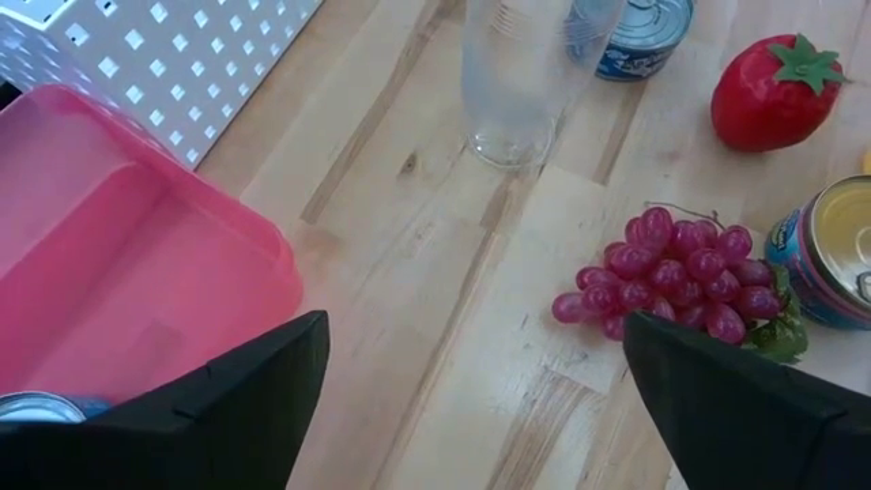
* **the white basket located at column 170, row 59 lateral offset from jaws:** Left 0.16 m.
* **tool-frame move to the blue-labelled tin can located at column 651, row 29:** Right 0.14 m, up 0.10 m, forward 0.24 m.
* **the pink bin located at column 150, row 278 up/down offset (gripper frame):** Down 0.06 m.
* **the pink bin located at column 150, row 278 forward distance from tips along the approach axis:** 0.16 m.
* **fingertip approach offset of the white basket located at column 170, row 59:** 0.17 m.
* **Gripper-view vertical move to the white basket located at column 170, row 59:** Up.
